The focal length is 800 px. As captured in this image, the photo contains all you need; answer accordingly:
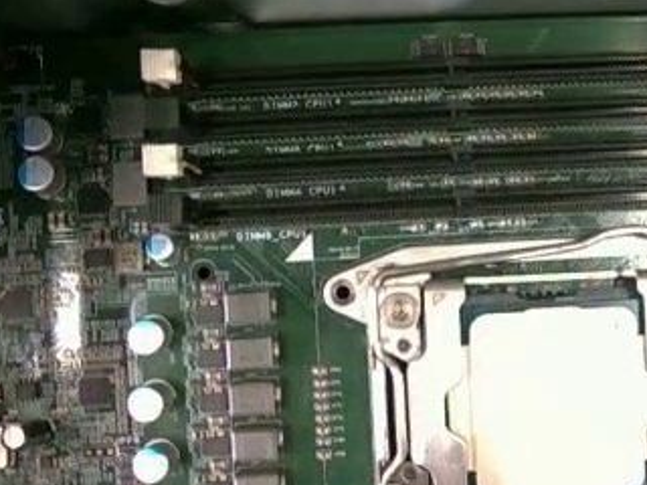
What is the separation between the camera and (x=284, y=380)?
0.610 feet

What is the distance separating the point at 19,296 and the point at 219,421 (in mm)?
54

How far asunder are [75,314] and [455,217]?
0.091 meters

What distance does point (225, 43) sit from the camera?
0.192 metres

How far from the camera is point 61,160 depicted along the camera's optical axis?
192 mm

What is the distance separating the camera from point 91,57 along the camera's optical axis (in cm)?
19.4

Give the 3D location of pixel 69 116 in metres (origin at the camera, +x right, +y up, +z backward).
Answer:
(-0.058, 0.029, -0.193)

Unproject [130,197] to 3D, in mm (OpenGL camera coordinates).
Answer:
(-43, 10, -185)

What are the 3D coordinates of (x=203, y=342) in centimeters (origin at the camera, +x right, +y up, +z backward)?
(-2.7, -2.3, -18.7)

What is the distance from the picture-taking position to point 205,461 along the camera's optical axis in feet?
0.608

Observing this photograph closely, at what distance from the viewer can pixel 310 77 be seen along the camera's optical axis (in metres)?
0.186

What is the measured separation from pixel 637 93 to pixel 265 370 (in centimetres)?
10.8

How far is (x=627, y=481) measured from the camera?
0.173 meters

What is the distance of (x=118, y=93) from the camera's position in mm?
193

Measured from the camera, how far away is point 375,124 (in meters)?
0.186

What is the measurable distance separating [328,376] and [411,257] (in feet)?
0.111

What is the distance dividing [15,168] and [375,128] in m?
0.084

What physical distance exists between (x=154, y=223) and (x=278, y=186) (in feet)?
0.102
